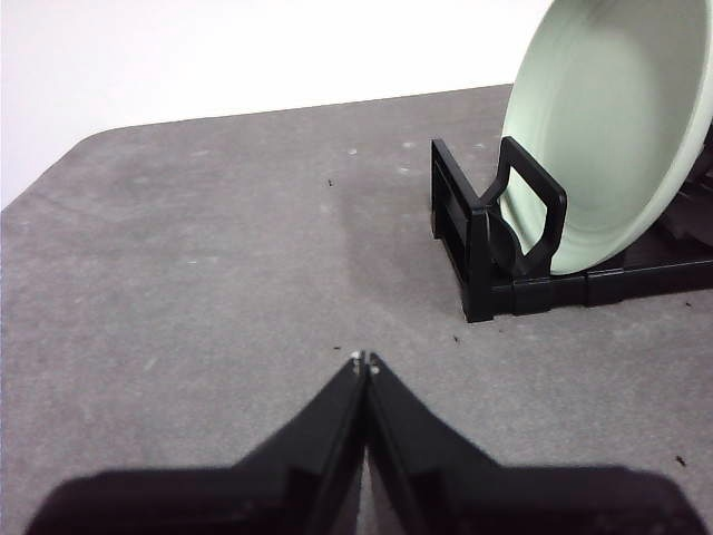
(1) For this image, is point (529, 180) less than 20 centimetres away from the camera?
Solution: No.
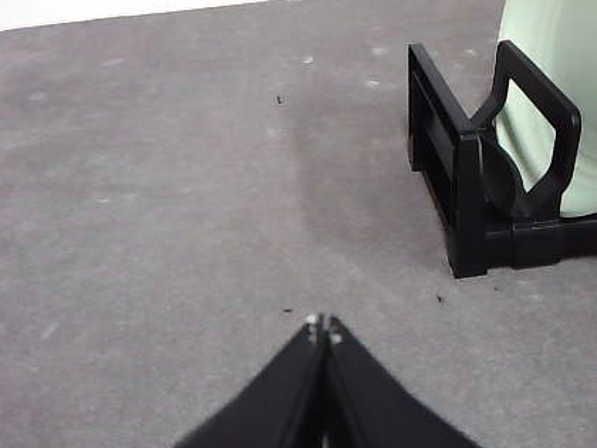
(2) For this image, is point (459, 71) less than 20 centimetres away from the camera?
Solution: No.
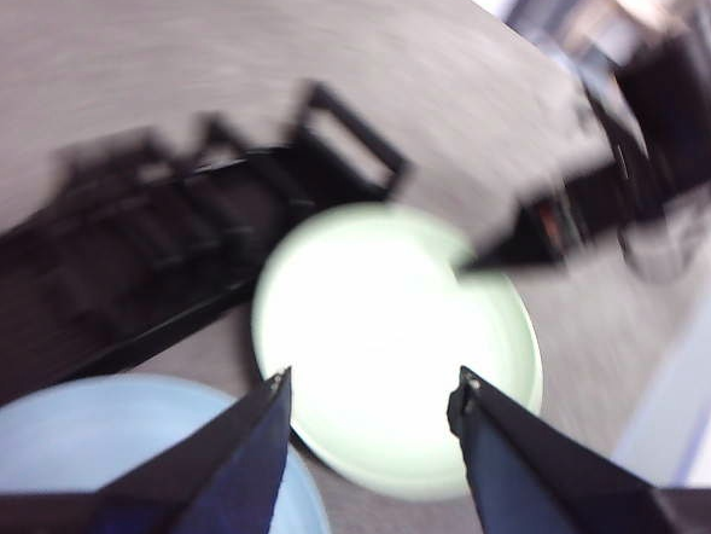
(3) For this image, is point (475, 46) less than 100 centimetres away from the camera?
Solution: Yes.
